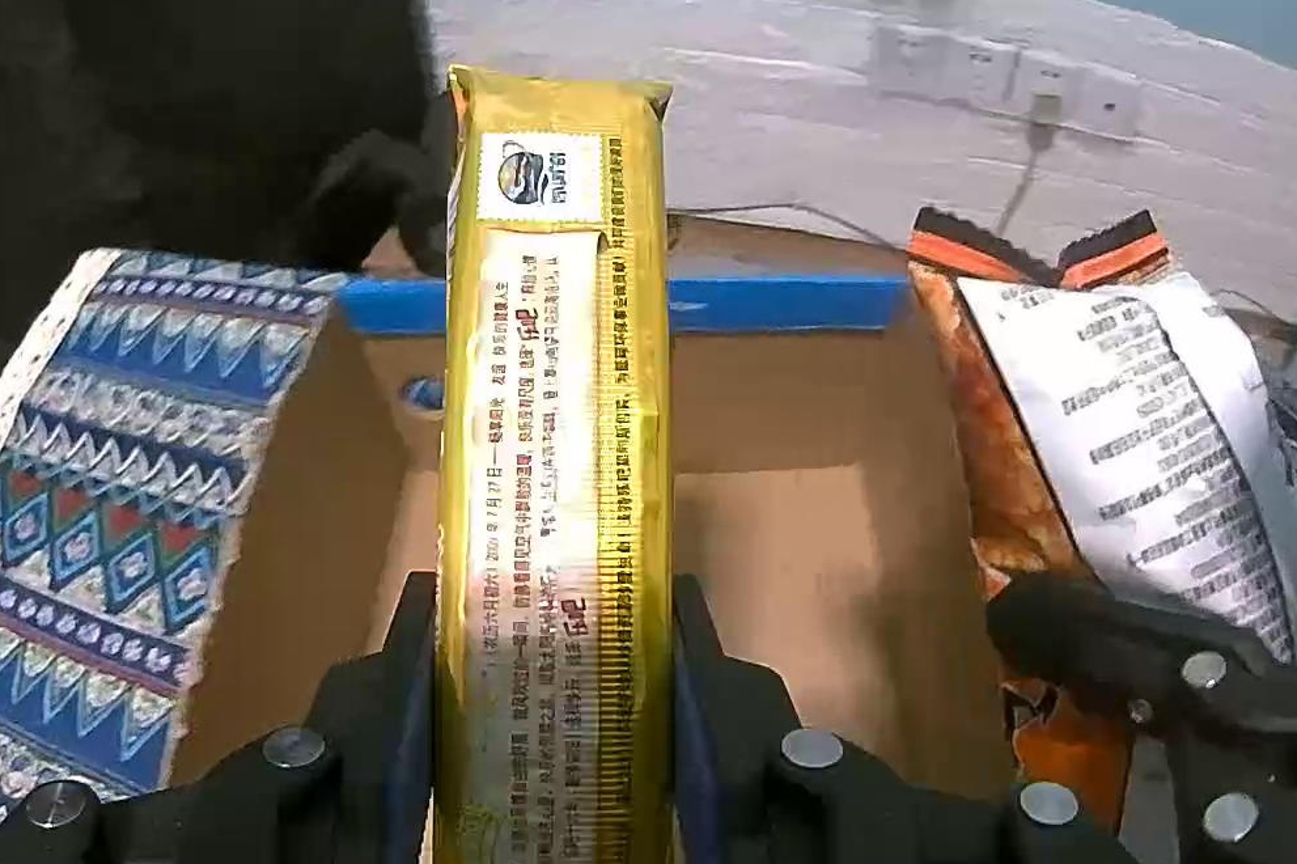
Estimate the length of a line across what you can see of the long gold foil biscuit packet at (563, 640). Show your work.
Physical span: about 3.0 cm
Edges: (436, 636), (671, 644)
Span in pixels = sqrt((671 - 436)^2 + (644 - 636)^2) = 235 px
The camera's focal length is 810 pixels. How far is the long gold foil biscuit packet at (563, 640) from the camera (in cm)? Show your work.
Distance = focal length * physical span / span in pixels = 810 * 3.0 / 235 = 10.3 cm
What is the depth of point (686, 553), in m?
0.33
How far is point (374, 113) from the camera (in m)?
0.80
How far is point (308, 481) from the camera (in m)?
0.27
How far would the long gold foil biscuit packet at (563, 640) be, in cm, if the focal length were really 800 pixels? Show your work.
Distance = focal length * physical span / span in pixels = 800 * 3.0 / 235 = 10.2 cm
